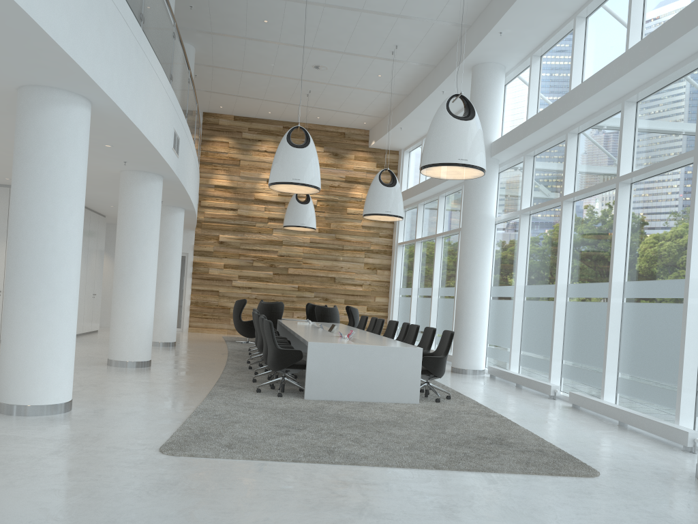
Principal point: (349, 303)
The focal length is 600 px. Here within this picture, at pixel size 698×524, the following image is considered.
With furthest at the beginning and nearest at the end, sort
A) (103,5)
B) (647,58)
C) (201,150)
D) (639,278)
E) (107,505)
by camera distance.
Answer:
(201,150)
(639,278)
(647,58)
(103,5)
(107,505)

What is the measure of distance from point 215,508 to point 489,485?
2.03 metres

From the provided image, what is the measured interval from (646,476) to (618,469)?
229 mm

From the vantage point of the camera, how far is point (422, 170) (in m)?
8.08

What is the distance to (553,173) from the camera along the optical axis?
34.3 feet

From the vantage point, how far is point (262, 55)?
45.0 ft

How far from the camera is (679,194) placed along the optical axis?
23.2 feet

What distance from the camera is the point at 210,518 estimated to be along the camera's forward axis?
136 inches

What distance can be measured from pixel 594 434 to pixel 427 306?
10.1 meters

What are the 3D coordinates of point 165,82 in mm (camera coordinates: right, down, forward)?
(-2498, -3003, 8221)

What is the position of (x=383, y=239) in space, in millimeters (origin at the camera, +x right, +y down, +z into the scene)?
(1093, -2054, 19187)

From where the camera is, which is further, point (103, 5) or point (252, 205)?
point (252, 205)

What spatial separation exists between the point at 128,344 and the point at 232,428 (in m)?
4.50

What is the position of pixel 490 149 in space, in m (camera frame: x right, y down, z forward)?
(2.78, -3.04, 11.89)

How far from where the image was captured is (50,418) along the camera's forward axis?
5.66 m

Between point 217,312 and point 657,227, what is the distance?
13569mm

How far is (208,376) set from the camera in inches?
359

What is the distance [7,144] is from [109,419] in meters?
4.76

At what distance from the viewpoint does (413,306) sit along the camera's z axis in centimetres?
1748

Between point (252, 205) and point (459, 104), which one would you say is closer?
point (459, 104)

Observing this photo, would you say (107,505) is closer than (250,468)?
Yes

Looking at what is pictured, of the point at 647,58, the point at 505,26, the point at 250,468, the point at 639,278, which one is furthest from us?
the point at 505,26

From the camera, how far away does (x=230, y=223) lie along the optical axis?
18532mm
